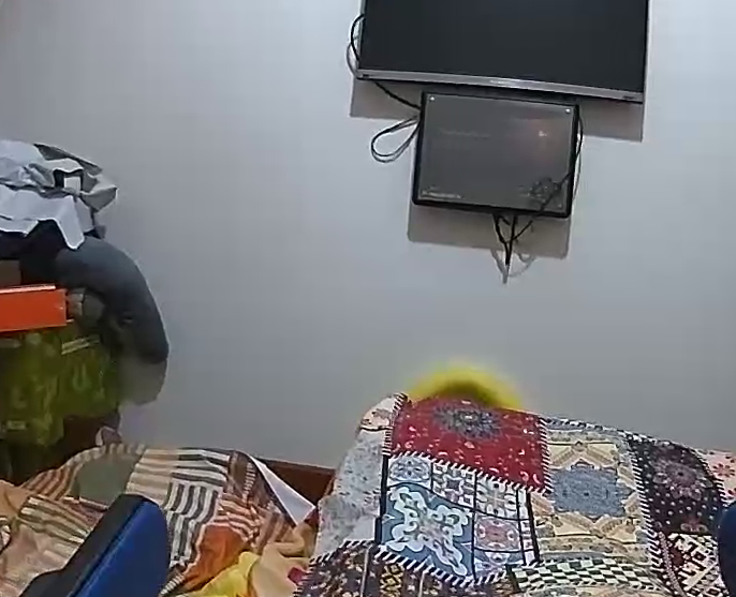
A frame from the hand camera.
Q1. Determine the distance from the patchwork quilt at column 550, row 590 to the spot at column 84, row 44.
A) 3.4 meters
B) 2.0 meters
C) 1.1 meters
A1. B) 2.0 meters

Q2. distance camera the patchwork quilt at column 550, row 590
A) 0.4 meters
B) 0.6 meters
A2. B) 0.6 meters

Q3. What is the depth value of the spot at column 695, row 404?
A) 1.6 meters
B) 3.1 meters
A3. A) 1.6 meters

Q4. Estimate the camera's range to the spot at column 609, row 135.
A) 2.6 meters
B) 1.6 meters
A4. B) 1.6 meters

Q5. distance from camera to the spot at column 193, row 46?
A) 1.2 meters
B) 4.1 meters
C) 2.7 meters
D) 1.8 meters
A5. D) 1.8 meters

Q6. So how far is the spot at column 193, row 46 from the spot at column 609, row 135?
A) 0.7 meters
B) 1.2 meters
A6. B) 1.2 meters

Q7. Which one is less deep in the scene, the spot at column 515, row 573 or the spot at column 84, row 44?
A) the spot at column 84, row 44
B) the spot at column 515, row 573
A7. B) the spot at column 515, row 573

